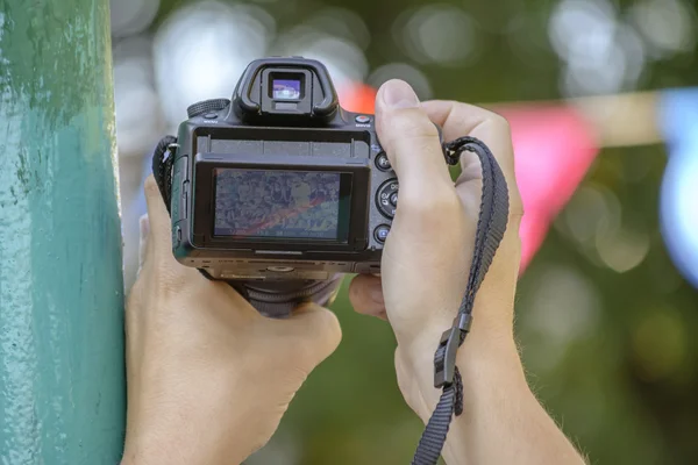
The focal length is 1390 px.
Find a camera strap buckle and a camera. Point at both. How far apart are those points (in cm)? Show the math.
Camera strap buckle: pixel (450, 350), depth ≈ 61.2 cm
Camera: pixel (279, 180), depth ≈ 64.4 cm
Difference in the image plane ≈ 10.8 cm
Depth difference = 64.4 - 61.2 = 3.2 cm
Straight-line distance = √(difference in the image plane² + depth difference²) = √(10.8² + 3.2²) = 11.3 cm
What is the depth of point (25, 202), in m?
0.63
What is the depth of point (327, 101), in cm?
66.4
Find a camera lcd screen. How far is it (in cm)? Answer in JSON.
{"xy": [282, 204], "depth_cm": 64.9}
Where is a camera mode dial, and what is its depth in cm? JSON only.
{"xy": [207, 107], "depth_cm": 69.7}
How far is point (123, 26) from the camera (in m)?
2.63
